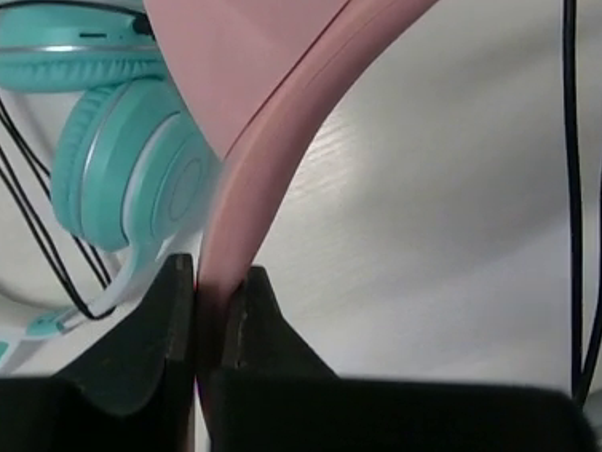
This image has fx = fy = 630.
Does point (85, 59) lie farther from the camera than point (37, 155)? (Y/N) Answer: N
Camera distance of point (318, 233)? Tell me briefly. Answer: Approximately 33.5 cm.
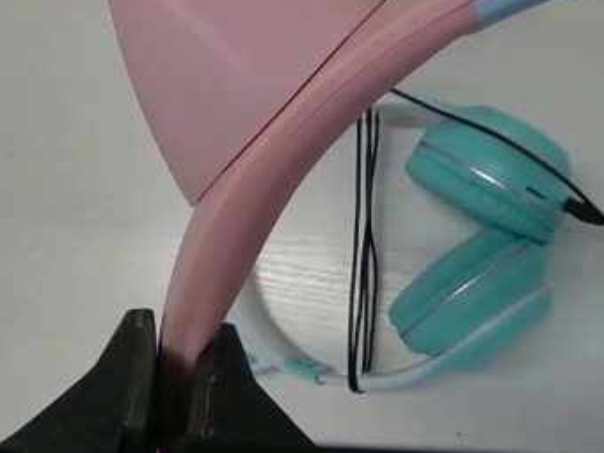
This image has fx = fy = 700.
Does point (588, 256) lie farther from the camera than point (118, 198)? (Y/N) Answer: N
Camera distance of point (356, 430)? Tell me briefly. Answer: Approximately 43.5 cm.
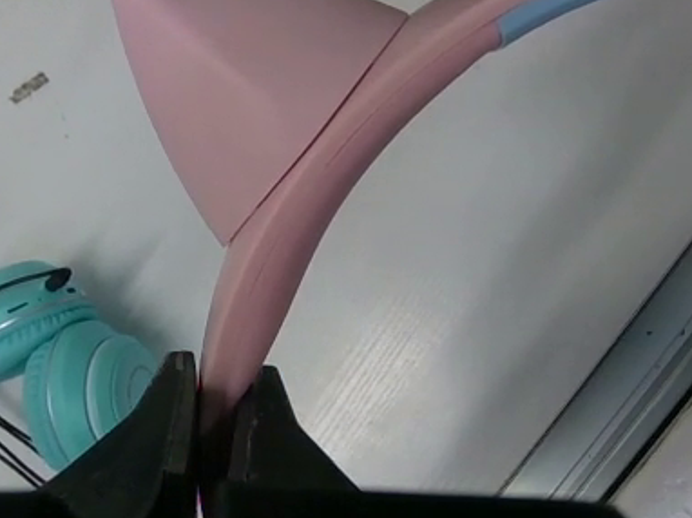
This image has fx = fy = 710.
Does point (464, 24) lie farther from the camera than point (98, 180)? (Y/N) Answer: N
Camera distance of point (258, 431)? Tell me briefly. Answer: Approximately 9.8 cm.
